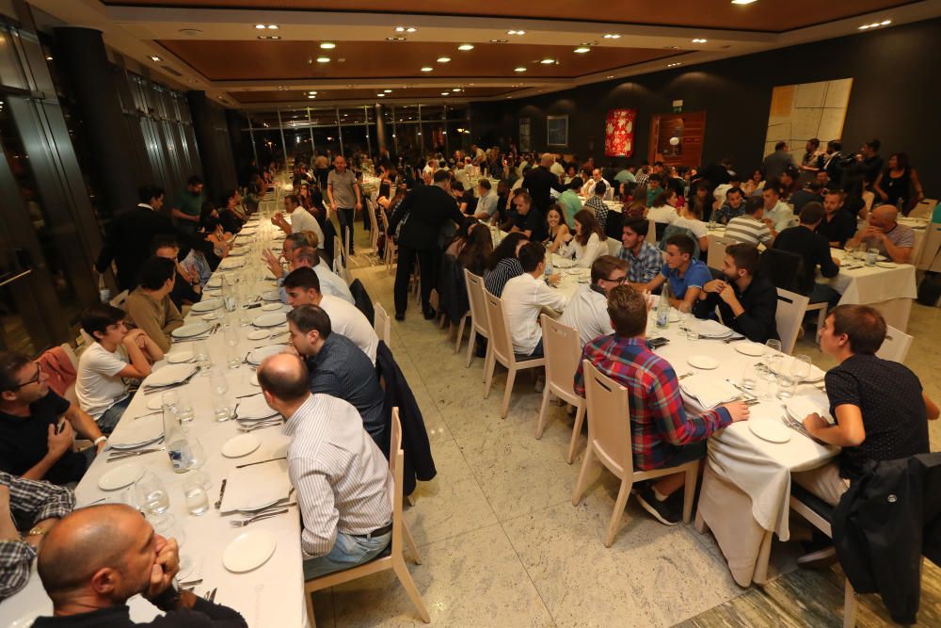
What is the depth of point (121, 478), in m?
1.88
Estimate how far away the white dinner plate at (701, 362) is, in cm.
262.5
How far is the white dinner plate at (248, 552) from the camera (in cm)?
151.3
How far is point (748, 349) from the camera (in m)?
2.75
